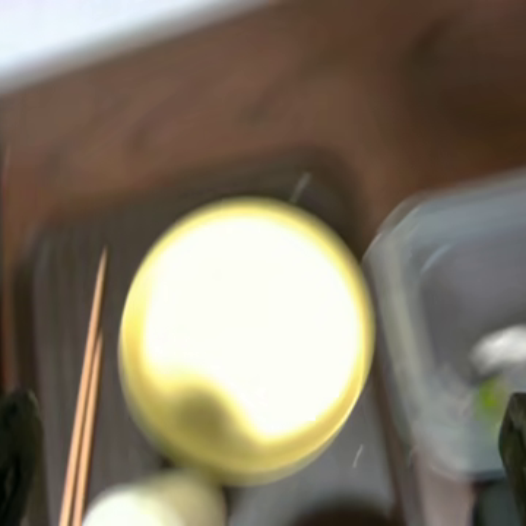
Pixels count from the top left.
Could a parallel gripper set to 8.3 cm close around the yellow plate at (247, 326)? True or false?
false
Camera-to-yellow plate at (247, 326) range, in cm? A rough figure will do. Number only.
36
